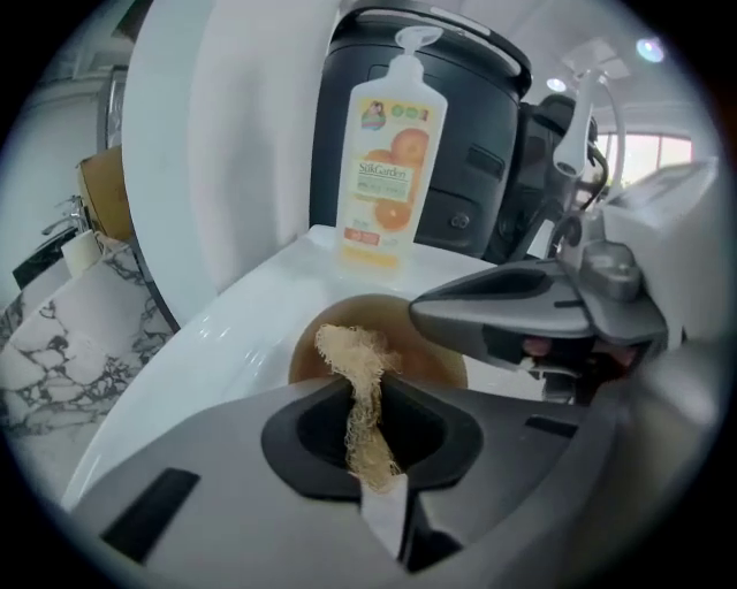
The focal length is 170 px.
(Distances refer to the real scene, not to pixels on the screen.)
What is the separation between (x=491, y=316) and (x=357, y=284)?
166 mm

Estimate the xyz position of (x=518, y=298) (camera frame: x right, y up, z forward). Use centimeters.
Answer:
(7.8, -0.4, 7.3)

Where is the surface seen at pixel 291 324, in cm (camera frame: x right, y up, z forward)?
(-6.7, -3.0, 14.4)

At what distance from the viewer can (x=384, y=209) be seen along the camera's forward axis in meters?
0.18

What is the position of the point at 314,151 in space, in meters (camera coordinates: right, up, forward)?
(-0.113, 0.300, 0.304)

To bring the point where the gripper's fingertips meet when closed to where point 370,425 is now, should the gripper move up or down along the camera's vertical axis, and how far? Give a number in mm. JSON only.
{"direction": "down", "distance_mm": 30}

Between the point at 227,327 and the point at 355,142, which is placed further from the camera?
the point at 355,142

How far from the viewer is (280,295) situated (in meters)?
0.16

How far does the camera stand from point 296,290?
0.18m

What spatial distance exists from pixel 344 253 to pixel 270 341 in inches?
5.33

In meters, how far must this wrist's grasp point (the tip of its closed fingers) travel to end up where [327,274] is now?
0.14

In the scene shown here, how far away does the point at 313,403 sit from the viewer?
6.9 cm

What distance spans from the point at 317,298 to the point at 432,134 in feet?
0.67

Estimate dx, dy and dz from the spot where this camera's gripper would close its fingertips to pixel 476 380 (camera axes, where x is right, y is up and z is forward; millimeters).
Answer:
(98, -34, 32)

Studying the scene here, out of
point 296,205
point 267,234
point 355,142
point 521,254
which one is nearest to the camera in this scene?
point 355,142

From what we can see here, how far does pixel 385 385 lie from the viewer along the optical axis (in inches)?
3.40

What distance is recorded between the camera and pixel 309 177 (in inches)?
11.19

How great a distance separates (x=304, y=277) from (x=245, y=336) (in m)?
0.10

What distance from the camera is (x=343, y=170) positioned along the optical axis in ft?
0.53

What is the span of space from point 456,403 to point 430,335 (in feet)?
0.17

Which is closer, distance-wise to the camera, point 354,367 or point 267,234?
point 354,367

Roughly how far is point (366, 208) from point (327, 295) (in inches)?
4.17

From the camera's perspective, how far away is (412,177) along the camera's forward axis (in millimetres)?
152

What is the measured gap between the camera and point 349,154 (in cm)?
15.0

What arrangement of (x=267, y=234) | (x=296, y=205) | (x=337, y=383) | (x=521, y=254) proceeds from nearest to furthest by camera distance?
(x=337, y=383), (x=267, y=234), (x=296, y=205), (x=521, y=254)

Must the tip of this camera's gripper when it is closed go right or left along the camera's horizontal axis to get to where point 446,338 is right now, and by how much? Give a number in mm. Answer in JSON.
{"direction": "right", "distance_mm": 40}

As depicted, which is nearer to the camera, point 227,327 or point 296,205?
point 227,327
